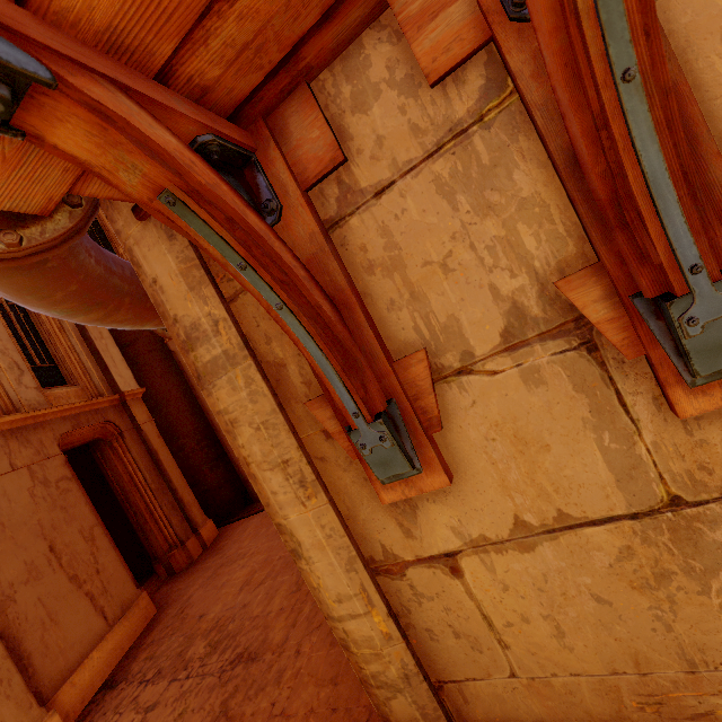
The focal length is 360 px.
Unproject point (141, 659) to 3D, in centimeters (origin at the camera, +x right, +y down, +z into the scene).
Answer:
(-355, 483, 584)

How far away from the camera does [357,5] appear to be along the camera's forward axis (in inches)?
42.1

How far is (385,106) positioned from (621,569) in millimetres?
1786

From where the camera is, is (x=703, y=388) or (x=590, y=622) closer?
(x=703, y=388)

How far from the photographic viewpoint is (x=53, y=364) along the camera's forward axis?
8523 mm

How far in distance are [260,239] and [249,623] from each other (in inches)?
239

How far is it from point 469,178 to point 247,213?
0.71 metres

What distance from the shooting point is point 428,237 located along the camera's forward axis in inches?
49.1

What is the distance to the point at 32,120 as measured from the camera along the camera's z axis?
0.77 metres

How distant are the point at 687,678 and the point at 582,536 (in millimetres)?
610

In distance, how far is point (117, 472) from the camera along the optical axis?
8.73 m

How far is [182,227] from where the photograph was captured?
105cm

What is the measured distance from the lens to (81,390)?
8734mm

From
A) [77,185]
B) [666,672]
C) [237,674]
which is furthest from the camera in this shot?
[237,674]

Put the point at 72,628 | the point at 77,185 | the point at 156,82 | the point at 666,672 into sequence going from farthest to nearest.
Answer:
the point at 72,628 → the point at 666,672 → the point at 77,185 → the point at 156,82

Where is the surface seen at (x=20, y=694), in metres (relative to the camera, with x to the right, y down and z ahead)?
(-4.40, 4.31, 4.67)

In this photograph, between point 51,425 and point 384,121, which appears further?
point 51,425

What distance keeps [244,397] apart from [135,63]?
3.68 feet

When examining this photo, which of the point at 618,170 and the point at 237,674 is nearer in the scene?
the point at 618,170

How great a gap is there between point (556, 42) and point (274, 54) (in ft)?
2.58

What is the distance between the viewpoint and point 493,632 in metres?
1.51

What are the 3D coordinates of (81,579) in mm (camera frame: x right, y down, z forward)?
(-4861, 3801, 6285)

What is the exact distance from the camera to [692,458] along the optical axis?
1.12m
